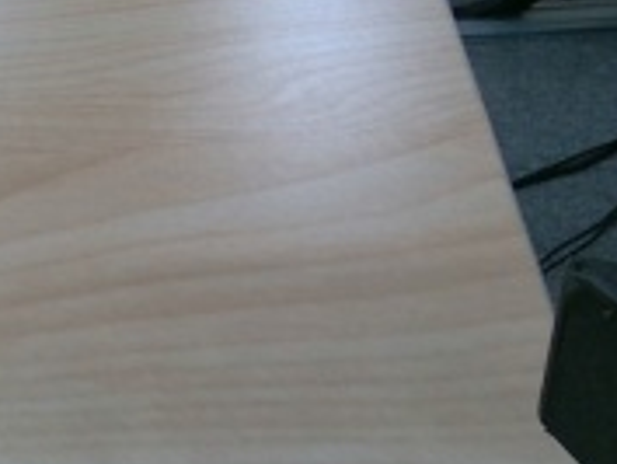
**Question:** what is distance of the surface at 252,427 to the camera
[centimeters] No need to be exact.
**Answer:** 15 centimeters

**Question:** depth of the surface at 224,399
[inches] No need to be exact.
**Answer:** 6 inches

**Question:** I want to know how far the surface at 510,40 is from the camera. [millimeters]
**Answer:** 1439 millimeters

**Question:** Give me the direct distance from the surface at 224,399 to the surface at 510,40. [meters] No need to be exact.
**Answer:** 1.39 meters

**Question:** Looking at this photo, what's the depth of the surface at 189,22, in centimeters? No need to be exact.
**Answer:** 23 centimeters

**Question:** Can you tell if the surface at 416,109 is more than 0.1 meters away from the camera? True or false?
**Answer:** true

